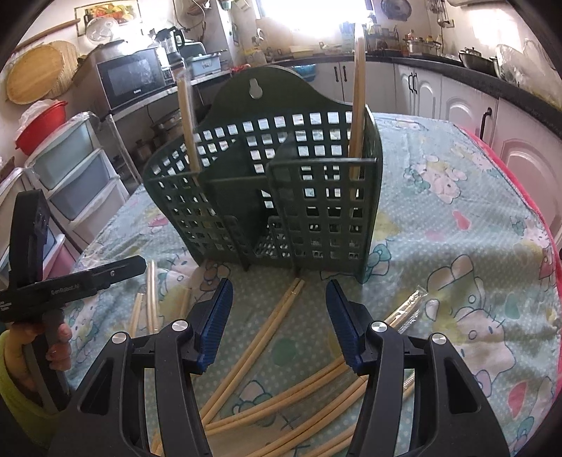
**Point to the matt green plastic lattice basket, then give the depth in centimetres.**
281,197, 13.3 cm

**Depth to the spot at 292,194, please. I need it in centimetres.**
13.1

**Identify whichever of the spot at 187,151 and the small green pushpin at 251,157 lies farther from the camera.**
not found

